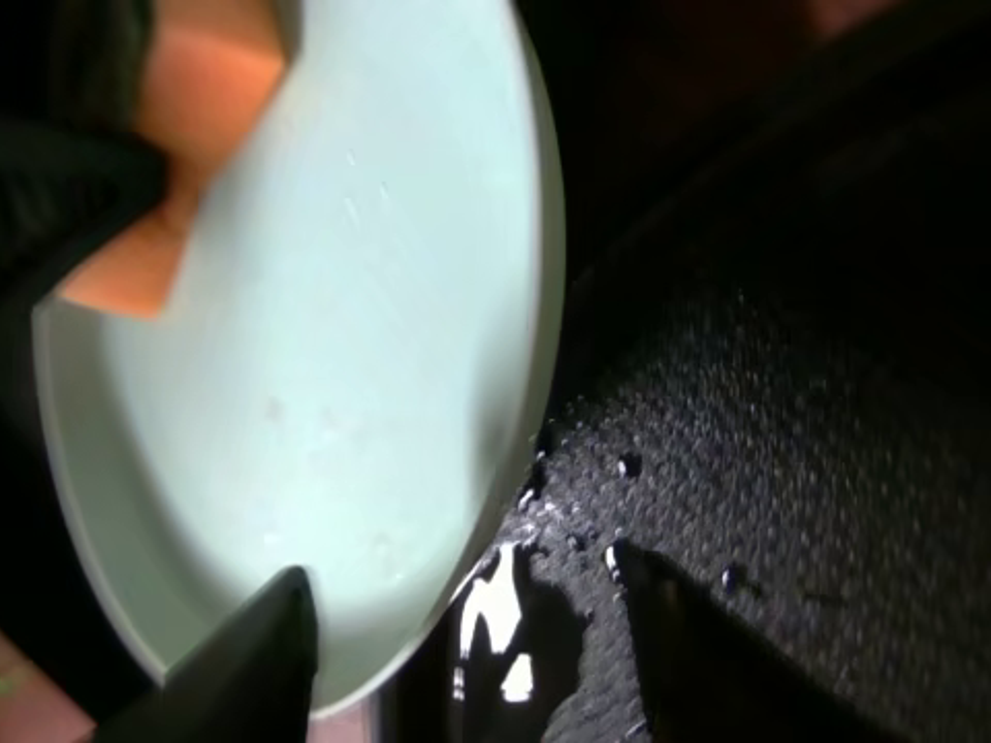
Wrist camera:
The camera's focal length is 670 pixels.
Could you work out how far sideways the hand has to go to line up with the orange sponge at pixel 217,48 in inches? The horizontal offset in the image from the tool tip to the orange sponge at pixel 217,48 is 2.2 inches left.
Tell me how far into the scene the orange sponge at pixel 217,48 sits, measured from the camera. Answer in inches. Measured from the camera, the orange sponge at pixel 217,48 is 6.0 inches away.
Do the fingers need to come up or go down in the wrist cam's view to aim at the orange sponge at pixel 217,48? Pointing the TCP at the orange sponge at pixel 217,48 means moving it in the image up.
